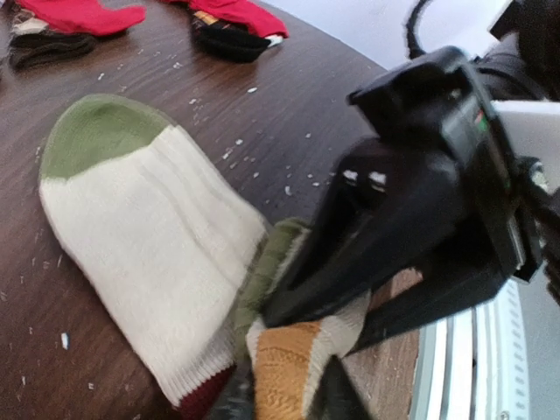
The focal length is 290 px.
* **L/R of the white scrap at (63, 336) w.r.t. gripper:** Left
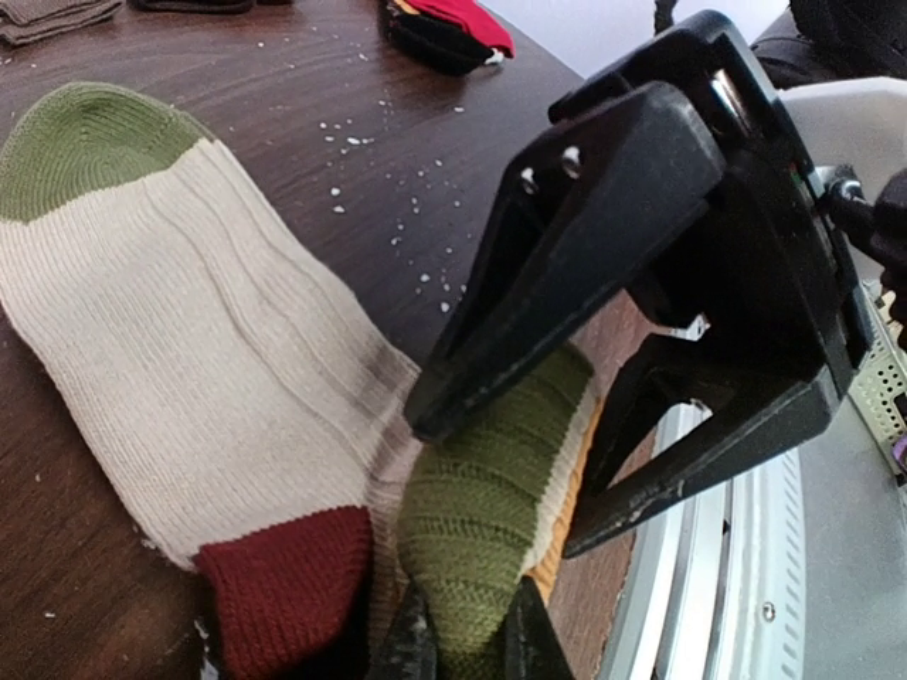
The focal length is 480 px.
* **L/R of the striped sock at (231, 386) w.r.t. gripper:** Left
